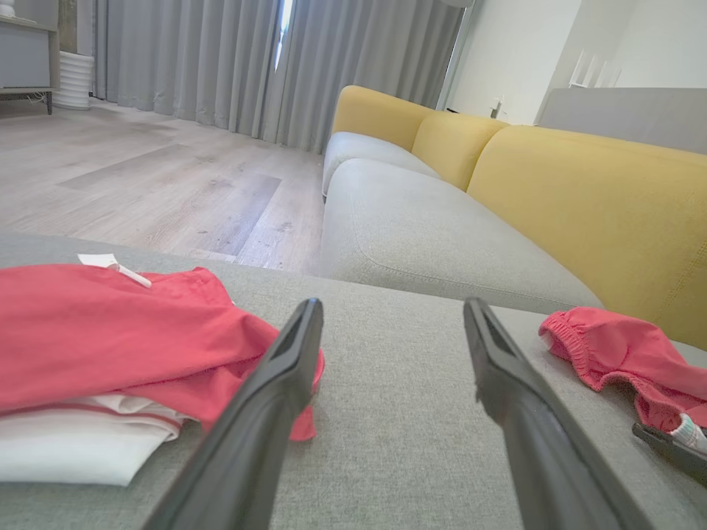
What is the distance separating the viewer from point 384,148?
2094 millimetres

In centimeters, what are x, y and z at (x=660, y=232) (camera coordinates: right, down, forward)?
(61.0, -6.6, 64.9)

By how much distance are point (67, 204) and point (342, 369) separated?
140.8 centimetres

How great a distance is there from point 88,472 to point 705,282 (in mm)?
885

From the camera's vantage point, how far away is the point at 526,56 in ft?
6.241

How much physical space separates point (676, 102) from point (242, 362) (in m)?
1.411

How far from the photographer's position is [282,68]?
10.529ft

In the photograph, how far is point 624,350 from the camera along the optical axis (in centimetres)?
29.9

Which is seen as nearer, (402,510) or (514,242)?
(402,510)

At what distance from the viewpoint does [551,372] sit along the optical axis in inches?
12.35

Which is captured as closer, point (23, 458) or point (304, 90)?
point (23, 458)

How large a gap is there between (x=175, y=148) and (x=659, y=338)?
8.356 ft

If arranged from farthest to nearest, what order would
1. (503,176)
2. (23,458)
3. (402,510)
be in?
(503,176), (402,510), (23,458)

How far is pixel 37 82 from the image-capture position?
2138mm

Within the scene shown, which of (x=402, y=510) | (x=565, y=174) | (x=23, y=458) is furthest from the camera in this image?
(x=565, y=174)

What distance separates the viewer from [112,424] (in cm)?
16.8

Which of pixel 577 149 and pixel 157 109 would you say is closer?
pixel 577 149

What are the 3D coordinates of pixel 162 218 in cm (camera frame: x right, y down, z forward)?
(-67.3, -16.1, 134.5)

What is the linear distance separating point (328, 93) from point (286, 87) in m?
0.364

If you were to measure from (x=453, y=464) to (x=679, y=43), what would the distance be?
1.913 m

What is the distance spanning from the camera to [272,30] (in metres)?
3.099

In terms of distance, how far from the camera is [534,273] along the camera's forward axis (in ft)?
2.261

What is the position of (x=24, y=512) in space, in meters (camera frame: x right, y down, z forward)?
(-0.134, 0.101, 0.146)
